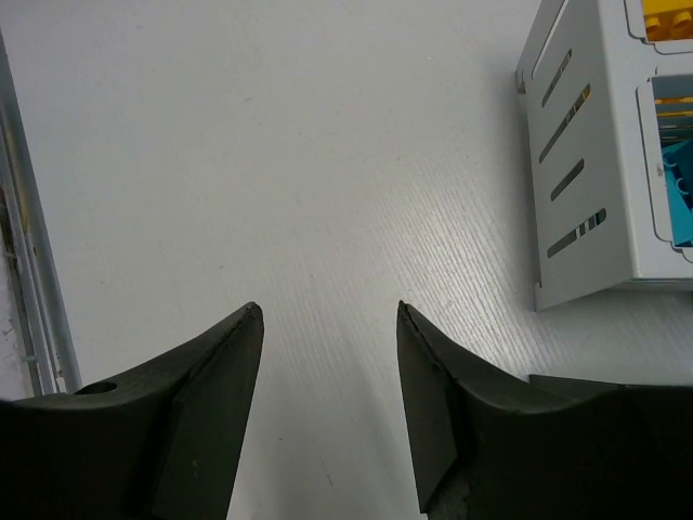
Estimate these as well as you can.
1. Could you tell me how far apart the surface at column 369, row 232 and the surface at column 453, row 361 really are?
0.228m.
2. distance from camera to the surface at column 318, row 453?
0.288m.
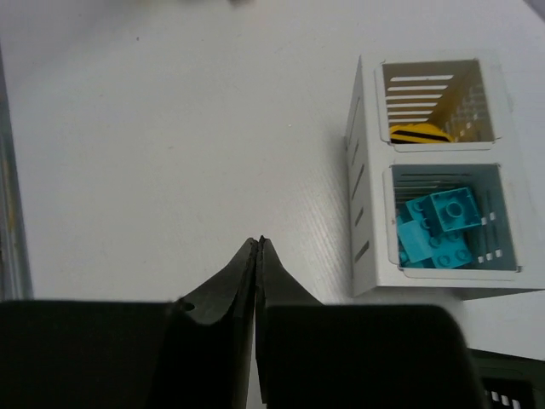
3. Could you tell me how far apart the surface at column 465, row 212 and the surface at column 249, row 92 really are?
0.295m.
4. distance from camera to the surface at column 327, row 182?
0.381m.
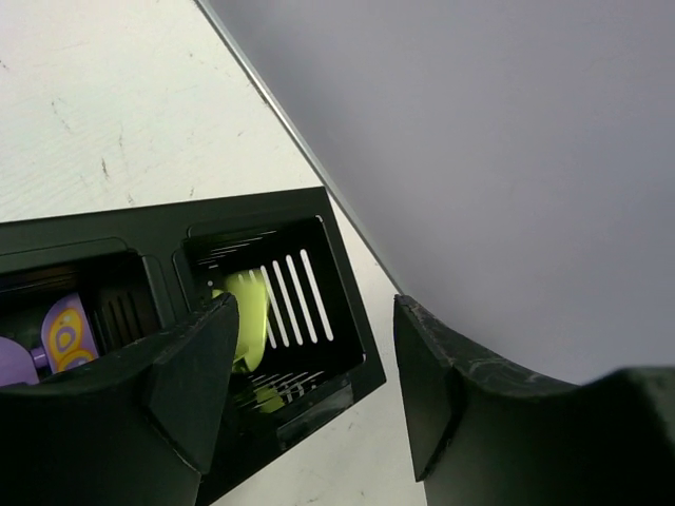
5. Could you tell me how far apart the surface at column 133, row 311 and the surface at column 288, row 20 really are?
0.336m.
6. distance from camera to the surface at column 252, row 137?
0.363m.
